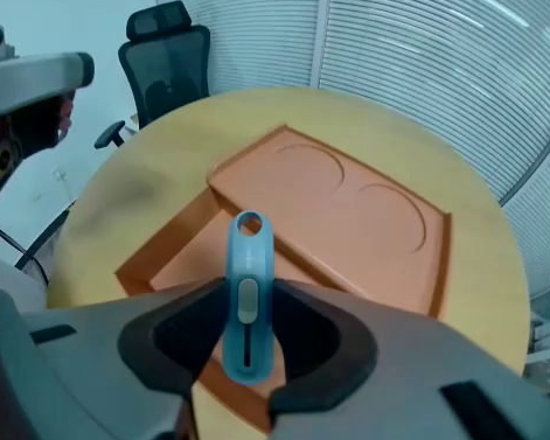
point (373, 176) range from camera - 19.4 cm
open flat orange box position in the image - (373, 216)
